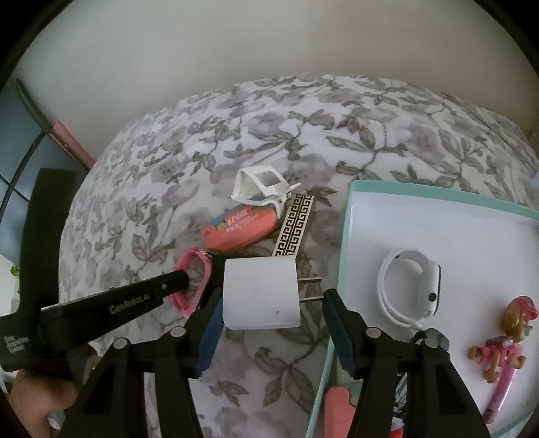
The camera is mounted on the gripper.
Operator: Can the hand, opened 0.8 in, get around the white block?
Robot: No
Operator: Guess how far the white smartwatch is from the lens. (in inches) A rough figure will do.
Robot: 4 in
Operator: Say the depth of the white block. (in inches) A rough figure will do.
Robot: 4 in
